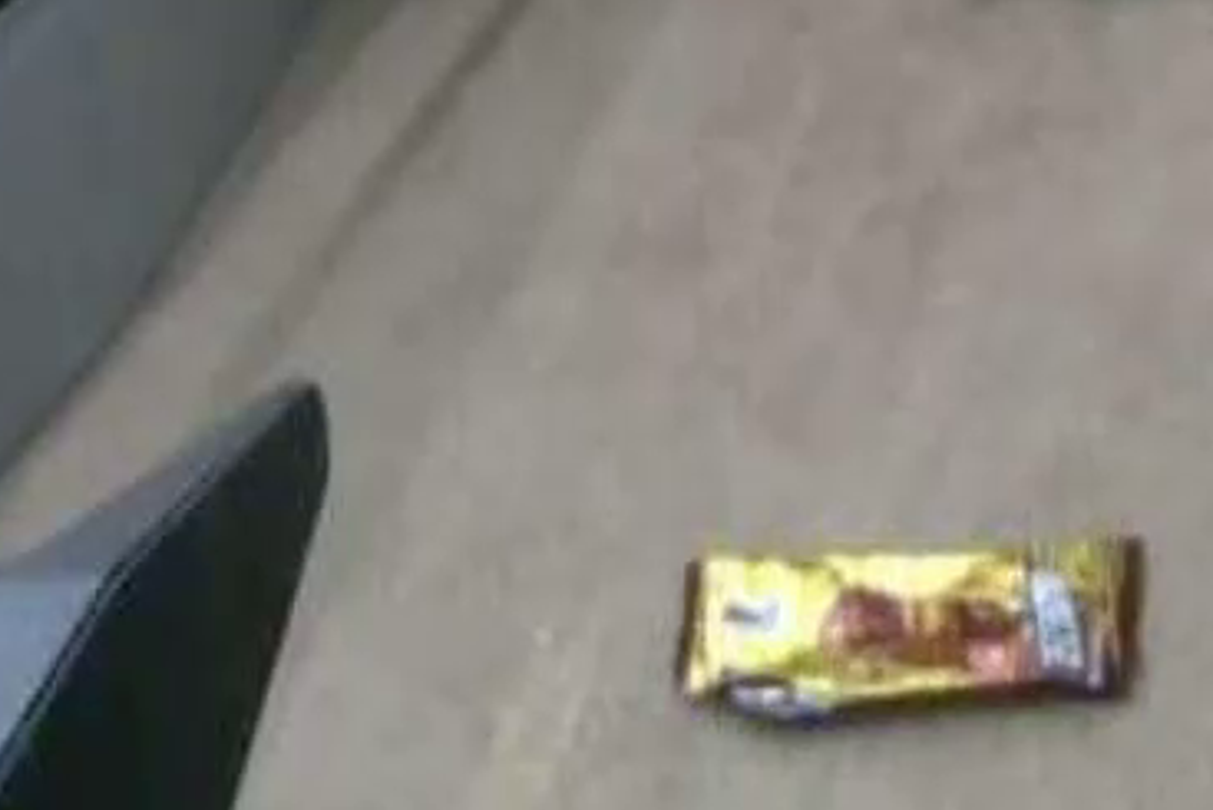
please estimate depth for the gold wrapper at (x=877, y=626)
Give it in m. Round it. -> approx. 0.71 metres
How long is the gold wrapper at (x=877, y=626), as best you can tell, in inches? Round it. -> approx. 8 inches
